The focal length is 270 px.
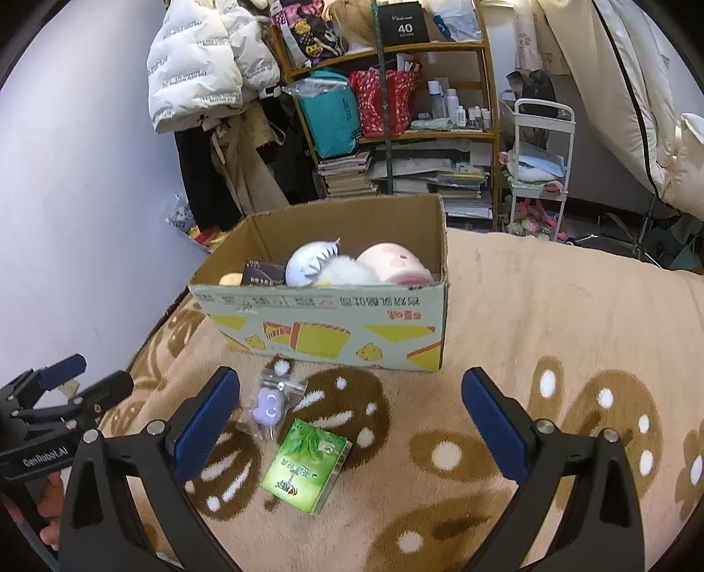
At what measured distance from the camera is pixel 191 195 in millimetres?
873

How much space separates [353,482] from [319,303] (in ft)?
0.507

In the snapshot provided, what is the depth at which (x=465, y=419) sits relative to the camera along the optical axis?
207 millimetres

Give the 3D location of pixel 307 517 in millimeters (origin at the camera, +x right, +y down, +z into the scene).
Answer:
(-37, 195, 173)

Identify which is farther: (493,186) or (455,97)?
(493,186)

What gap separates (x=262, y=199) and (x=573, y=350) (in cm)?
109.4

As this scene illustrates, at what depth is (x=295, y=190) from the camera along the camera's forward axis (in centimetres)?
115.1

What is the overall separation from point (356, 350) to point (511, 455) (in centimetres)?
18.2

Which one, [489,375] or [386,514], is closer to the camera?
[386,514]

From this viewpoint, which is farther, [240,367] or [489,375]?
[240,367]

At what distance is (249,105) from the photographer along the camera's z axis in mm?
799

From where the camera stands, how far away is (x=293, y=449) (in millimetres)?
197

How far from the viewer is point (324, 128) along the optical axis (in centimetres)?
80.9

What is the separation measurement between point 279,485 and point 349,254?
269mm

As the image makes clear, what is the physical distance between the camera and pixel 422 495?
0.561ft

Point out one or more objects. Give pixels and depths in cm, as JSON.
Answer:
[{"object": "white plush", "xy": [310, 263], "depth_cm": 25.3}, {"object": "dark packet", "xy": [263, 273], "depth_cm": 27.4}, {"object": "beige blanket", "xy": [549, 308], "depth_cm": 25.3}, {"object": "open cardboard box", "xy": [334, 325], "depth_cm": 21.9}, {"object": "pink plush", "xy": [393, 261], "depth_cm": 24.6}, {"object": "green tissue pack", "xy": [307, 466], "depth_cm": 18.3}]

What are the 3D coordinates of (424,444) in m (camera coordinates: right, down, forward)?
(0.064, 0.131, 0.202)

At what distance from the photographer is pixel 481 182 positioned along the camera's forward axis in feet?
2.800
